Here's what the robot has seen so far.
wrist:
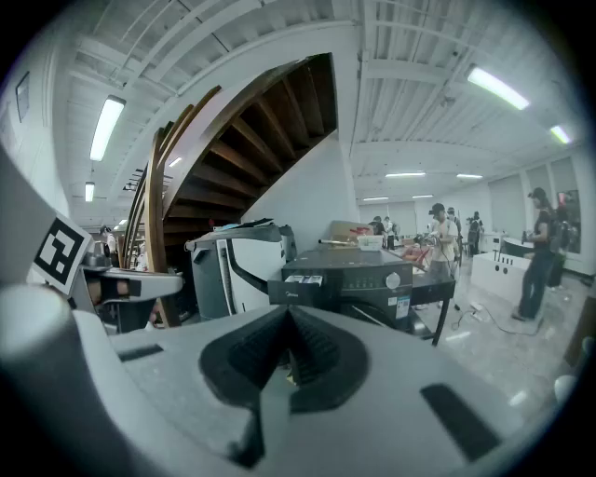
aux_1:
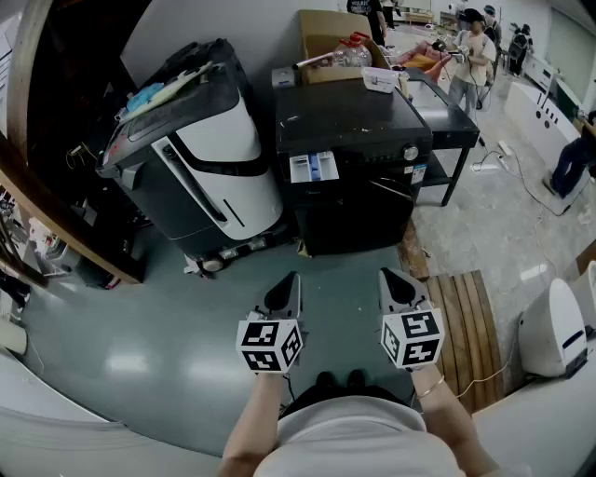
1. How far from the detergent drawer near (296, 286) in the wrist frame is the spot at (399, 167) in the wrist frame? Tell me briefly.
Straight line: 14.4 feet.
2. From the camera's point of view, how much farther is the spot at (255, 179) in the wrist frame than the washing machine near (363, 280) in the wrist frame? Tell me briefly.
Close to 4.0 feet.
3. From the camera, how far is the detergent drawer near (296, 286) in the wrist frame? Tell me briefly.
1.5 feet from the camera.
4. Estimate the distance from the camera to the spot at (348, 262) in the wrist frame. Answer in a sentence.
I'd estimate 2.0 feet.
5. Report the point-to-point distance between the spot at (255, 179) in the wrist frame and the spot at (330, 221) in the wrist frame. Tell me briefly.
~3.8 feet
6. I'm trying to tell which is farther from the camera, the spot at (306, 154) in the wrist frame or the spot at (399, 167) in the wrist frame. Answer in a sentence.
It's the spot at (399, 167) in the wrist frame.
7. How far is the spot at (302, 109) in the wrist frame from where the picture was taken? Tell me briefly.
Somewhere near 4.0 feet.
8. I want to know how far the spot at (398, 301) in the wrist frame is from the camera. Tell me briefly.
1.5 feet from the camera.
